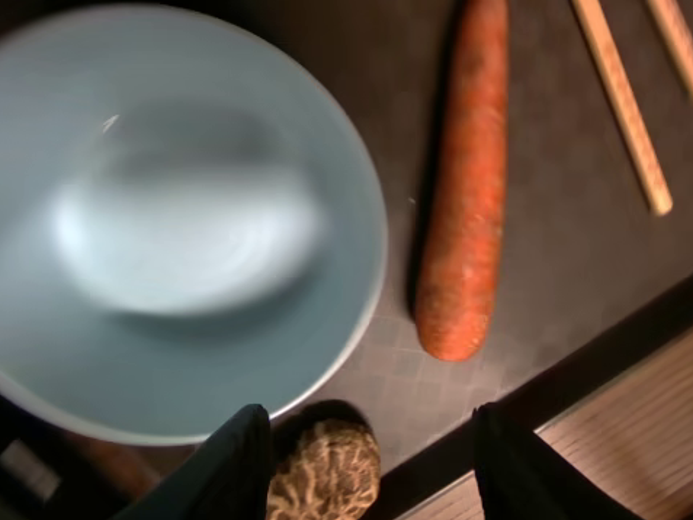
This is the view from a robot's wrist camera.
**Question:** Find the distance between the point at 464,391 and the camera. Report lengths in centimetres.
**Answer:** Around 20.3 cm.

**Question:** Of the point at 6,179 and the point at 397,375, which lies nearer to the camera?
**Answer:** The closer one is the point at 6,179.

**Question:** What is the distance between the camera and the point at 669,381 (centimetres)?
**Answer:** About 21.6 cm.

**Question:** Check: the point at 260,358 nearer than 30 cm to camera? Return a boolean.
**Answer:** true

**Question:** Could you work out the distance between the point at 587,379 and the point at 135,355 (centimetres)?
**Answer:** Somewhere around 18.0 cm.

**Question:** How far away from the viewer does the point at 135,355 sit (centimetres)?
**Answer:** It's about 17.0 cm away.

**Question:** Guess how far the point at 587,379 is from the lens. Report lengths in centimetres.
**Answer:** I'd estimate 19.6 cm.

